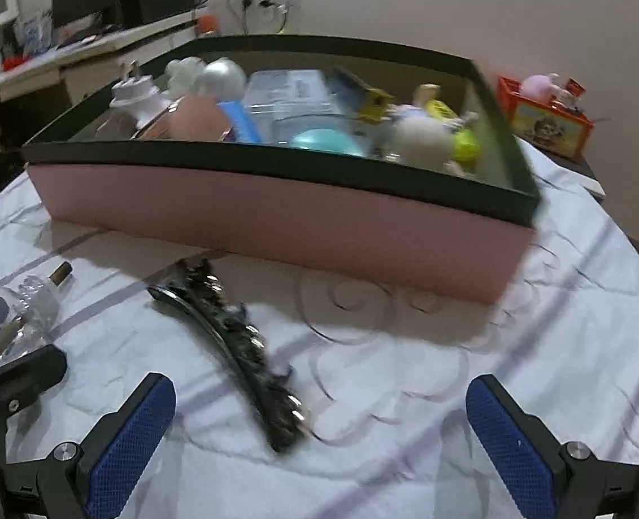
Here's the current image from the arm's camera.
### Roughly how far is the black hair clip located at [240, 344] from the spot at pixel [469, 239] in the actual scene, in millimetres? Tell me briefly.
I'd say 91 mm.

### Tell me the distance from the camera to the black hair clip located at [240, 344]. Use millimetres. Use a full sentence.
The black hair clip located at [240, 344] sits about 118 mm away.

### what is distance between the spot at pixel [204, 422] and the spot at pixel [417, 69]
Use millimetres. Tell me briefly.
309 mm

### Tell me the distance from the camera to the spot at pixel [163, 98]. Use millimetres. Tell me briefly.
About 219 mm from the camera.

